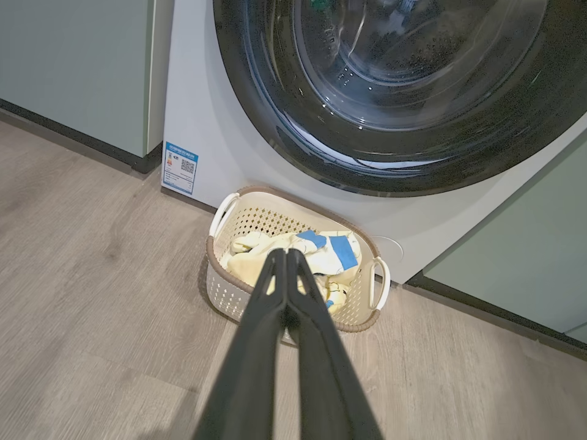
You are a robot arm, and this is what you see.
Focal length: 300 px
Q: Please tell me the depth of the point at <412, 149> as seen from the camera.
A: about 45.6 centimetres
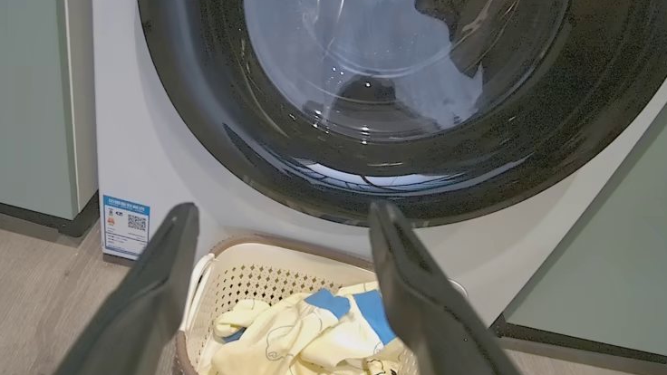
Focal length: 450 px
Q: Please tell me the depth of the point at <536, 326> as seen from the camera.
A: about 71.1 centimetres
